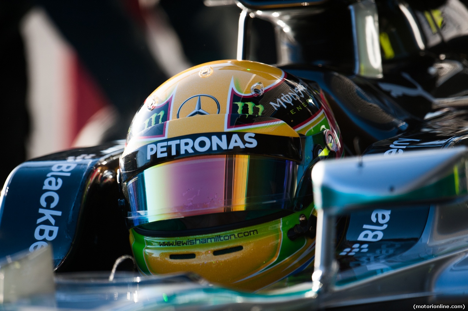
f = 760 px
What depth does the camera see the iridescent visor at (x=211, y=187) at in cm? Answer in JSON.
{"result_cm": 88.9}
What depth would a depth sensor at the camera report for the yellow helmet at (x=226, y=174) in cm? Answer in JSON.
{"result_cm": 89.2}
how far away is the spot at (x=210, y=127) from the camera in this shot
Answer in cm. Answer in JSON.
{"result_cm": 91.1}
the depth at the spot at (x=225, y=130) in cm? Answer in JSON.
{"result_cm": 90.7}
Camera distance of the spot at (x=181, y=129) in cm? Answer in JSON.
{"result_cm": 91.6}
